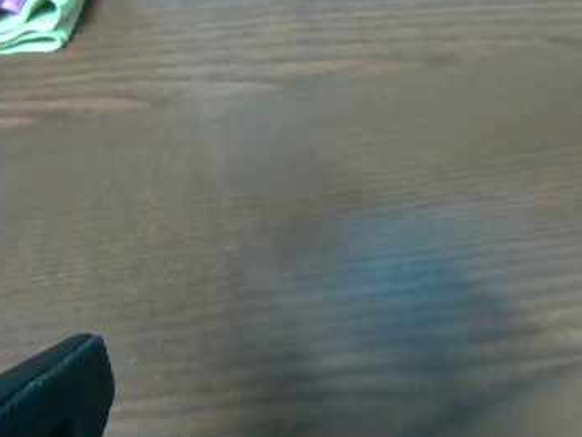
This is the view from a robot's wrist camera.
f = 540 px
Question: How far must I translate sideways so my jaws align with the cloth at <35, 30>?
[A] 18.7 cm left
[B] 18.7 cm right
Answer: [A]

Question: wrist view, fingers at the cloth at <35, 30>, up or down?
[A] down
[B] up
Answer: [B]

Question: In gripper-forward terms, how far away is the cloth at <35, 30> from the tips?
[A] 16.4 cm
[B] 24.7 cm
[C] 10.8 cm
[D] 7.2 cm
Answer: [B]

